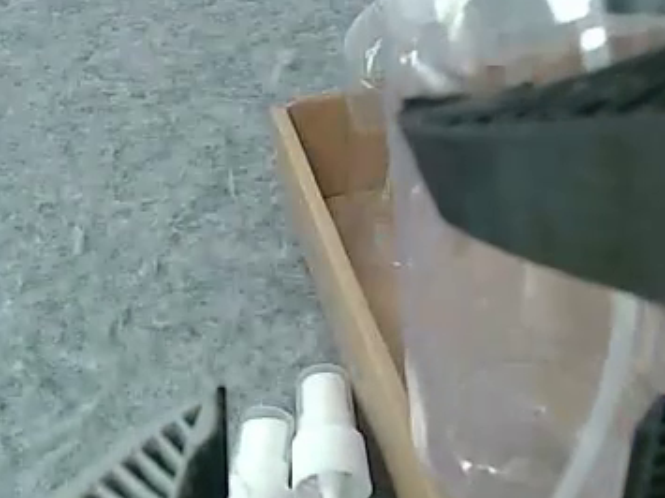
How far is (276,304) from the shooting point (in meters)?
0.282

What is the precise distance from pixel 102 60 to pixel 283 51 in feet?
0.248

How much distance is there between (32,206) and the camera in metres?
0.311

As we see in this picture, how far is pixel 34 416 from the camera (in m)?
0.265

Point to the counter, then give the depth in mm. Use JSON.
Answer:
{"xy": [6, 193], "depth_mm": 315}

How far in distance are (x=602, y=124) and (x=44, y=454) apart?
0.753ft

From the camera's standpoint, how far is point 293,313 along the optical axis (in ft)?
0.916

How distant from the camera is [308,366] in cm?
26.7

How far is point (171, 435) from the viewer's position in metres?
0.113

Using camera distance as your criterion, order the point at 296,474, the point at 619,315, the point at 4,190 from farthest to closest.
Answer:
the point at 4,190 > the point at 296,474 > the point at 619,315

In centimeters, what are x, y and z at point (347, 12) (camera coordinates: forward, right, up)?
(35.8, 0.6, 9.9)

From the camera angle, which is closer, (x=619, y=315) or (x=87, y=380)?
(x=619, y=315)

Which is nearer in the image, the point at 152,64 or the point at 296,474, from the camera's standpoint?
the point at 296,474

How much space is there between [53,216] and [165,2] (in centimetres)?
11.7

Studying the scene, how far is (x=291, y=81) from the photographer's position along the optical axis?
337mm

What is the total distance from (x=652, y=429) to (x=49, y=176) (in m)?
0.259

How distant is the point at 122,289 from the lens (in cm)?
28.9

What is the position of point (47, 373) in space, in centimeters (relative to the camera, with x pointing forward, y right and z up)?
(27.4, -9.3, -4.1)
